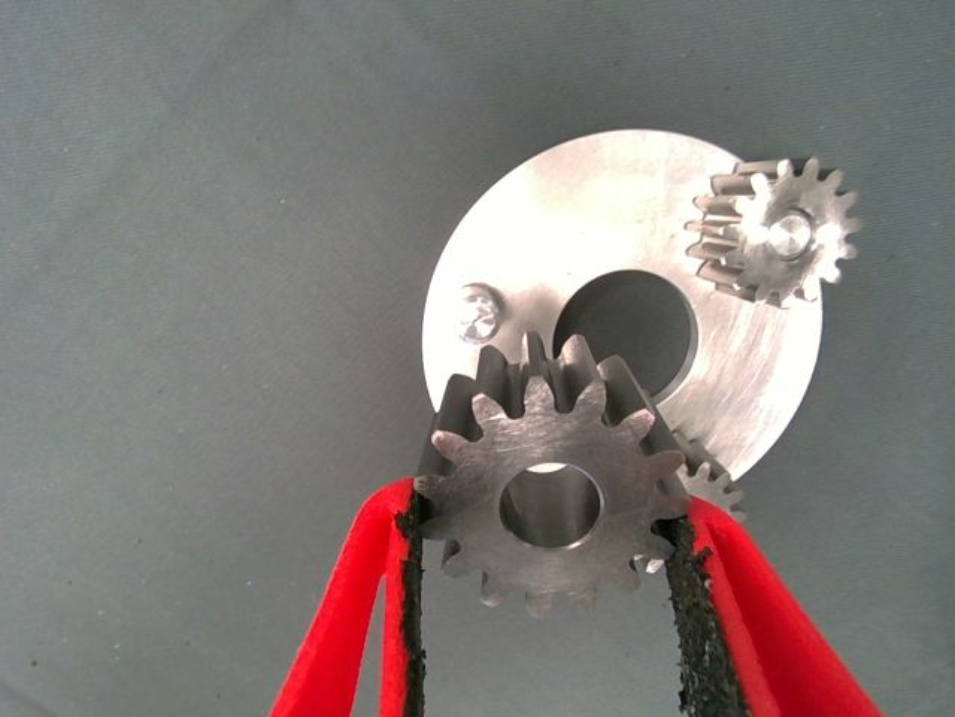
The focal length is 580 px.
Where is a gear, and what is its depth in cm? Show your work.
Position in the image: (773, 227)
Edge pixels: (768, 162), (779, 305)
Size in pixels = sqrt((779 - 768)^2 + (305 - 162)^2) = 143 px
True size ≈ 3.7 cm
Depth = focal length * true size / size in pixels = 580 * 3.7 / 143 = 15.0 cm
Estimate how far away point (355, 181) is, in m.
0.176
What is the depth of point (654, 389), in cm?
19.3
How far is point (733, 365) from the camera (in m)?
0.185
